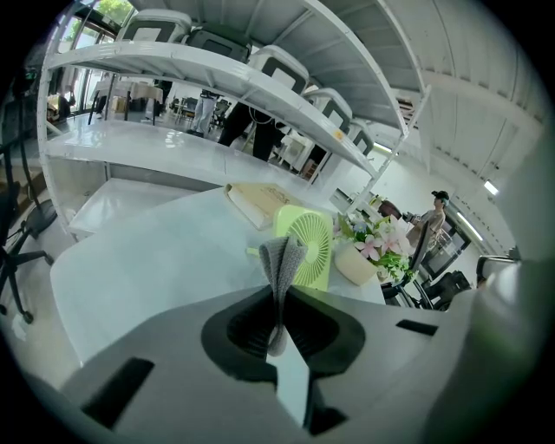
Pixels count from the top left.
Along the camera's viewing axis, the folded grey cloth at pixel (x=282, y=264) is 3.7 in out.
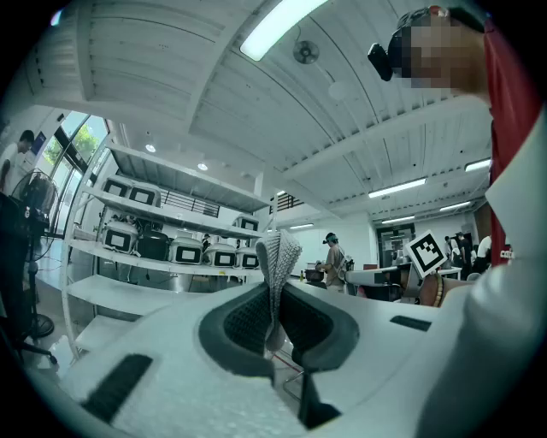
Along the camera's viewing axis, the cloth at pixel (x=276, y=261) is 3.8 in out.
